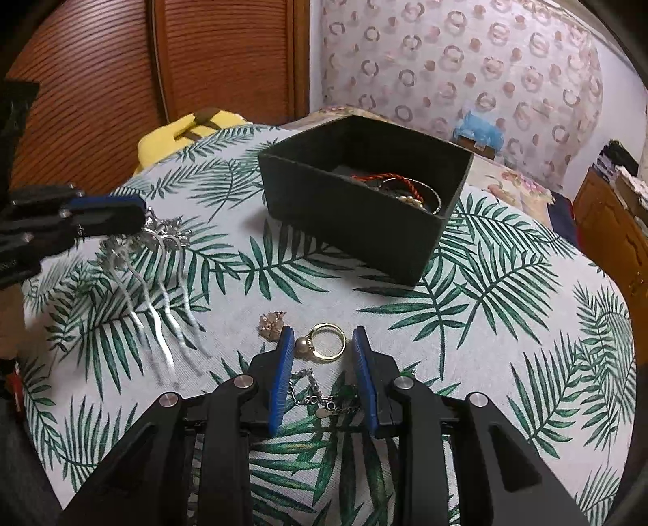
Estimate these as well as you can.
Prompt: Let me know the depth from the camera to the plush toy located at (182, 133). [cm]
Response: 54.2 cm

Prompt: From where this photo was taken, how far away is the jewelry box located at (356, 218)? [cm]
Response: 14.2 cm

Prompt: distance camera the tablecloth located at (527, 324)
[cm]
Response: 12.8 cm

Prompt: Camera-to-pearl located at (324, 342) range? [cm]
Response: 12.8 cm

